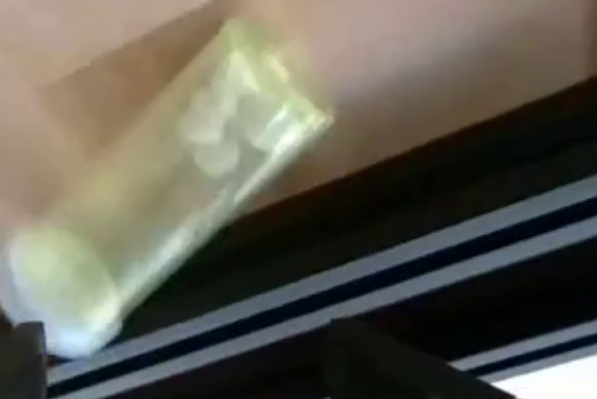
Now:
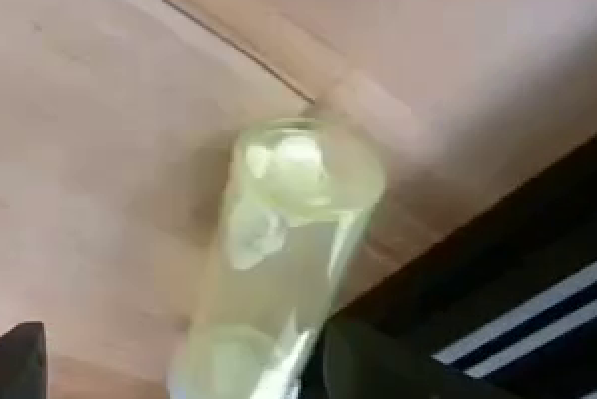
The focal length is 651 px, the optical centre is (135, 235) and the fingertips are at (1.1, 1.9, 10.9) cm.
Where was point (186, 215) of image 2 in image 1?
[58, 76]
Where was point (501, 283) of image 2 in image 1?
[330, 245]
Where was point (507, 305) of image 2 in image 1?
[334, 264]
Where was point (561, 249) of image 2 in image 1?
[384, 228]
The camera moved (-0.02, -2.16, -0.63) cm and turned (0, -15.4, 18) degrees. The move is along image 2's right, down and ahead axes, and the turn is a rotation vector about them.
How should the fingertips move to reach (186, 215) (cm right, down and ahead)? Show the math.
Match in image 1: (58, 76)
Lens distortion: small
With the camera's turn undone = (58, 76) rotated by (0, 15.4, -18) degrees = (186, 81)
Disparity in y = 81 − 215 = -134 px
Pixels from centre = 81 − 235 = -154 px
Depth = (focal length × move down − pixels from centre × move ahead) ÷ disparity = (651 × (-2.16) − (-154) × (-0.63)) ÷ (-134) = (-1406.16 − 97.02) ÷ (-134) = -1503.18 ÷ (-134) = 11.2 cm
Right of the camera = (x − centre x) × depth ÷ focal length = (186 − 135) × 11.2 ÷ 651 = 0.9 cm
Down from the camera = (y − centre y) × depth ÷ focal length = (215 − 235) × 11.2 ÷ 651 = -0.3 cm
From the fingertips = (right, down, depth) − fingertips = (0.9, -0.3, 11.2) − (1.1, 1.9, 10.9) = (-0.2, -2.2, 0.3) cm
Between the fingers? no
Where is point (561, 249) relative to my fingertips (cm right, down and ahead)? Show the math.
Match in image 1: (384, 228)
Lens distortion: small
With the camera's turn undone = (384, 228) rotated by (0, 15.4, -18) degrees = (593, 108)
Disparity in y = 108 − 249 = -141 px
Pixels from centre = 108 − 235 = -127 px
Depth = (focal length × move down − pixels from centre × move ahead) ÷ disparity = (651 × (-2.16) − (-127) × (-0.63)) ÷ (-141) = (-1406.16 − 80.01) ÷ (-141) = -1486.17 ÷ (-141) = 10.5 cm
Right of the camera = (x − centre x) × depth ÷ focal length = (561 − 135) × 10.5 ÷ 651 = 6.9 cm
Down from the camera = (y − centre y) × depth ÷ focal length = (249 − 235) × 10.5 ÷ 651 = 0.2 cm
From the fingertips = (right, down, depth) − fingertips = (6.9, 0.2, 10.5) − (1.1, 1.9, 10.9) = (5.8, -1.7, -0.4) cm
Between the fingers? no
